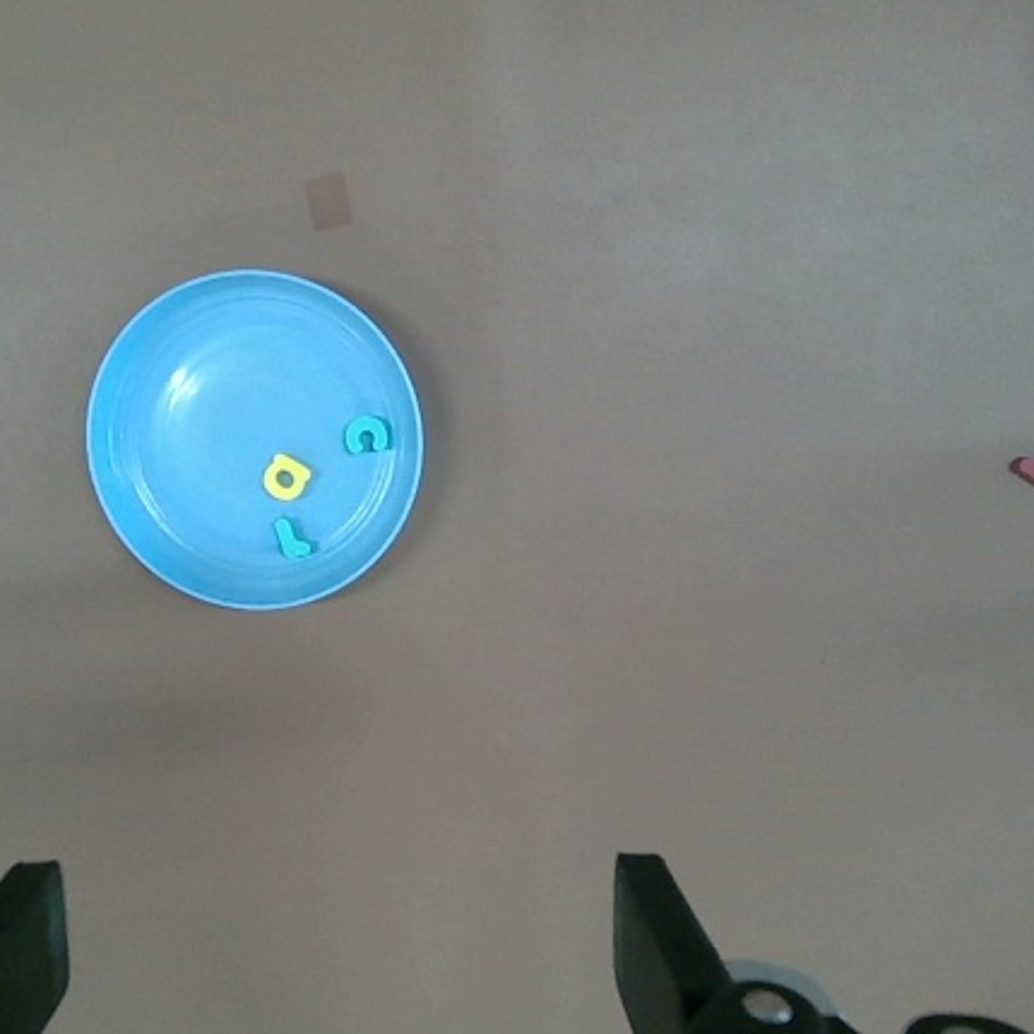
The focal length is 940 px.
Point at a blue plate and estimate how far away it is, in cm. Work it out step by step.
Pixel: (191, 443)
Opposite edges: (256, 270), (256, 609)
Size in the image = 609 - 270 = 339 px
Actual size ≈ 19.8 cm
Depth = focal length * actual size / size in the image = 940 * 19.8 / 339 = 54.9 cm
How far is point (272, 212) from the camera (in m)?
0.54
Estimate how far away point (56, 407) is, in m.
0.57
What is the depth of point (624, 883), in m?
0.14
